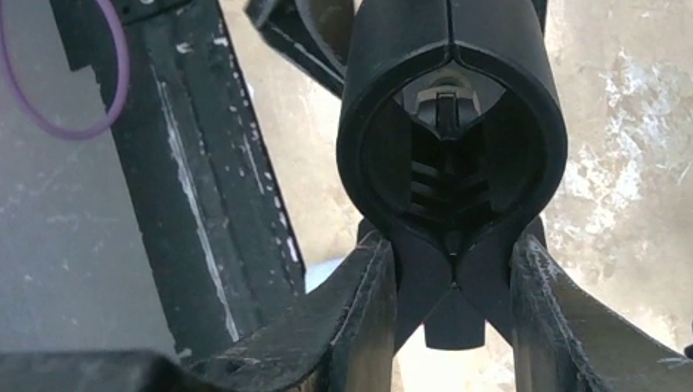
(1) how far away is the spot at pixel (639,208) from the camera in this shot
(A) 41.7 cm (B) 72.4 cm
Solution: (A) 41.7 cm
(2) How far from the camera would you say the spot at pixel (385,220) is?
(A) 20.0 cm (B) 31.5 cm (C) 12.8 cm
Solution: (C) 12.8 cm
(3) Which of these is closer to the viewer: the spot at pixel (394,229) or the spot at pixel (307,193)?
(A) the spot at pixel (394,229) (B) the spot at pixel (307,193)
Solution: (A) the spot at pixel (394,229)
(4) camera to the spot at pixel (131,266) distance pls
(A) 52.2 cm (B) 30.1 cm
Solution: (A) 52.2 cm
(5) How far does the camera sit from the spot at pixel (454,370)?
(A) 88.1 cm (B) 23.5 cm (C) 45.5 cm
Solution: (C) 45.5 cm
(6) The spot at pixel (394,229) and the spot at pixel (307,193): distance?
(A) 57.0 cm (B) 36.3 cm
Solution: (B) 36.3 cm
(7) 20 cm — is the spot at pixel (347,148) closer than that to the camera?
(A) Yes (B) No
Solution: (A) Yes
